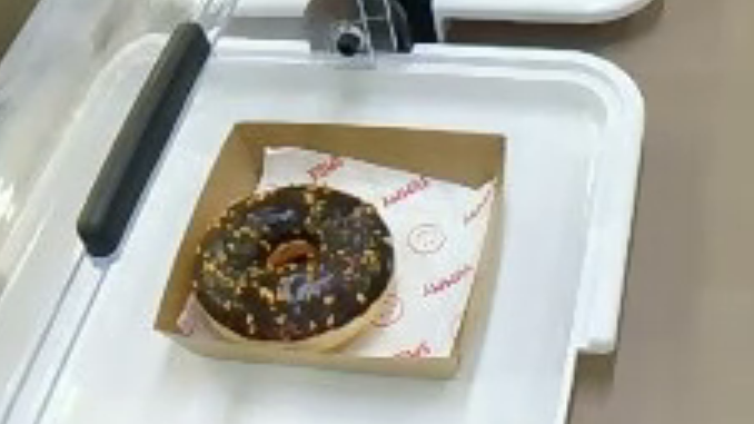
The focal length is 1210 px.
[INFO] breadth of the chocolate donut at (x=295, y=272): 89 millimeters.
[INFO] depth of the chocolate donut at (x=295, y=272): 545 millimeters.
